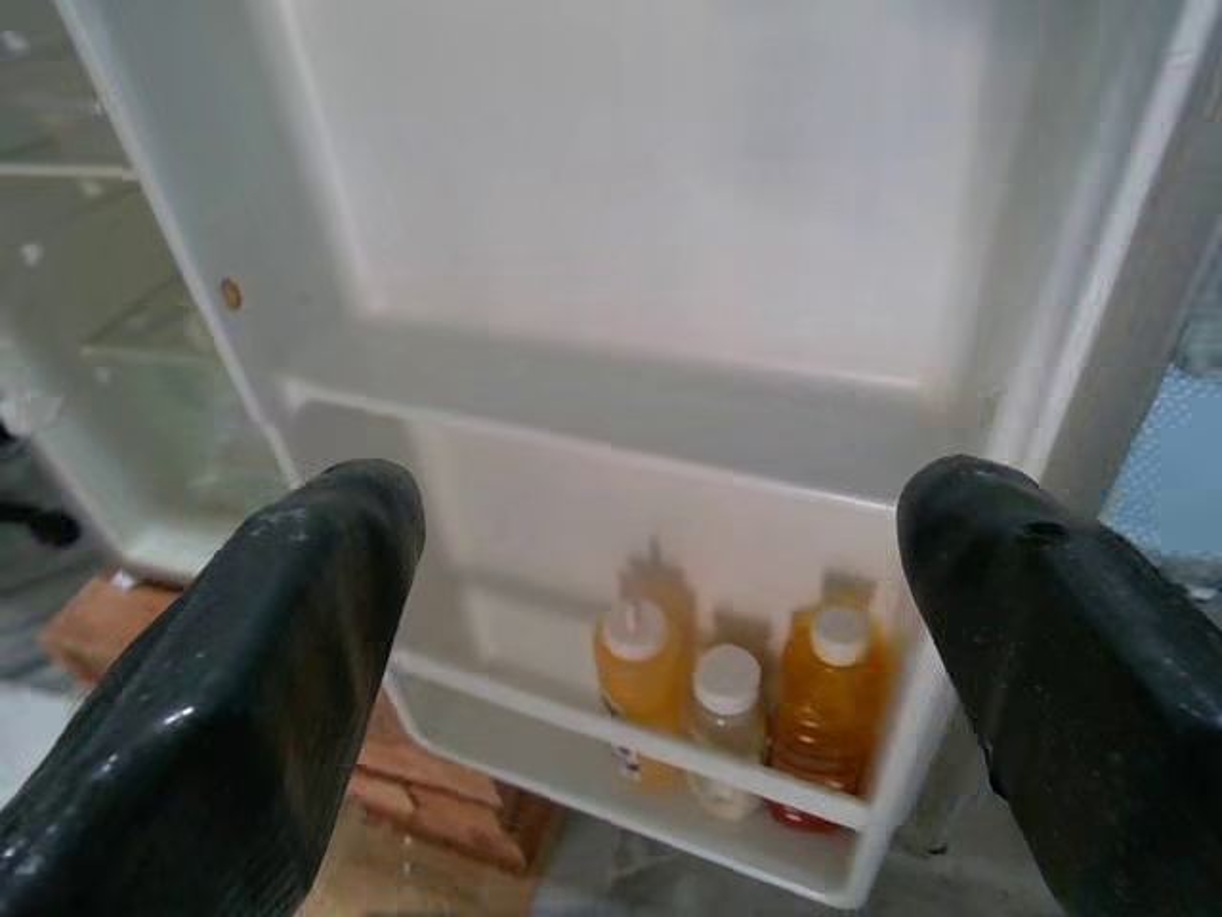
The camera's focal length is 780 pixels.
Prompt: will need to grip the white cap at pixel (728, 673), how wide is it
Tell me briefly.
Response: 4.1 cm

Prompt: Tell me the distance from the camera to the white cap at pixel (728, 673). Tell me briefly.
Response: Around 48.0 cm.

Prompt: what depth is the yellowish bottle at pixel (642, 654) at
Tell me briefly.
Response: Approximately 48.0 cm.

